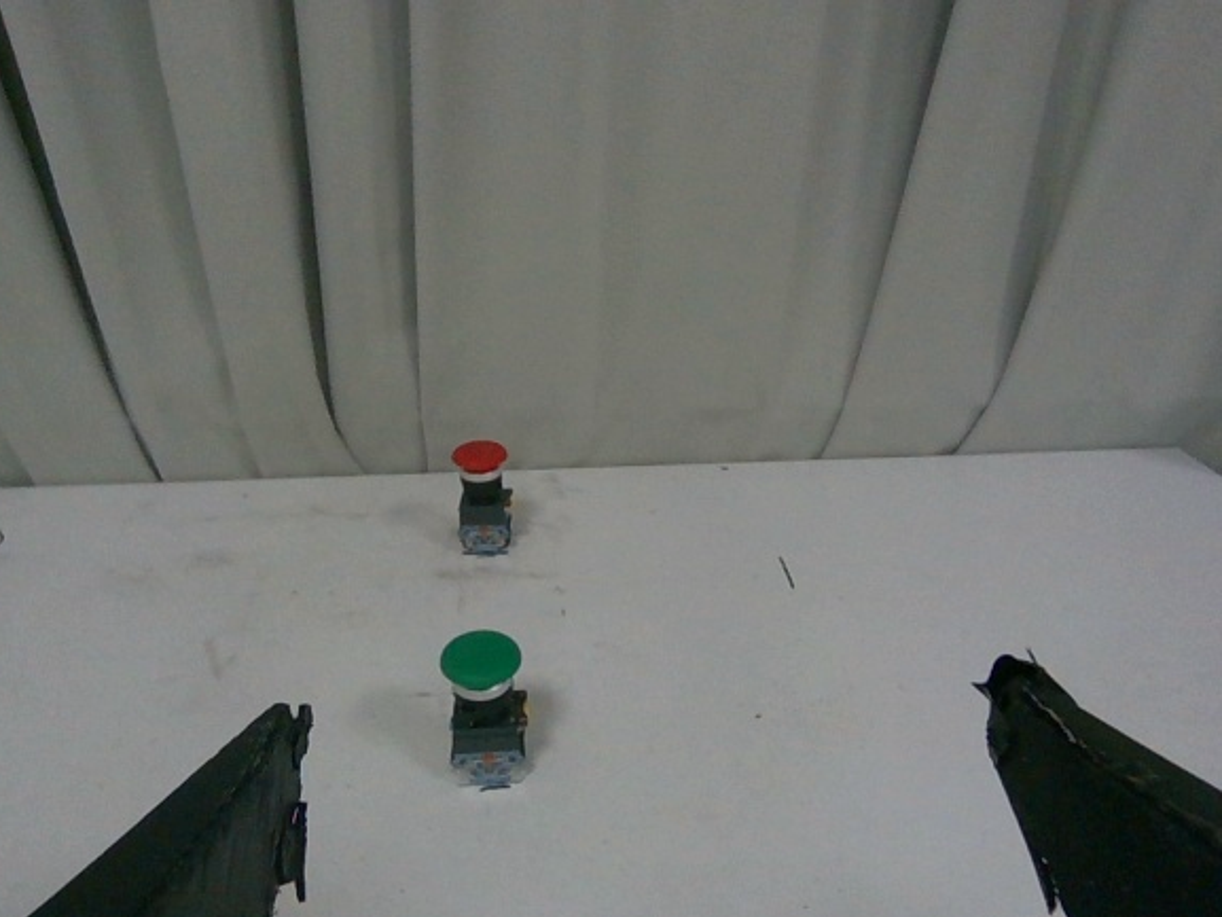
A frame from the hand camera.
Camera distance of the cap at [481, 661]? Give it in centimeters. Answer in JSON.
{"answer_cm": 40.2}
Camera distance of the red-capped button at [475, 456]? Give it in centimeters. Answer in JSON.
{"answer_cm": 58.6}
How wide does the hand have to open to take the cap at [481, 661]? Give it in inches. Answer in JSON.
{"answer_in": 1.5}
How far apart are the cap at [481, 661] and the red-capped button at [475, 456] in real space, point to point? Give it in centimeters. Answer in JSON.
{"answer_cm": 21.6}
